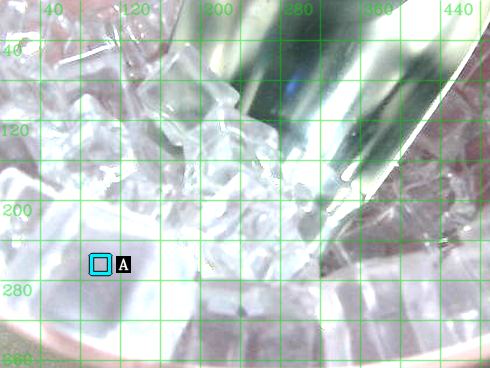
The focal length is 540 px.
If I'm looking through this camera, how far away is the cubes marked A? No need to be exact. 93 mm
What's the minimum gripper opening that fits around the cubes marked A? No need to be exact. 31 mm
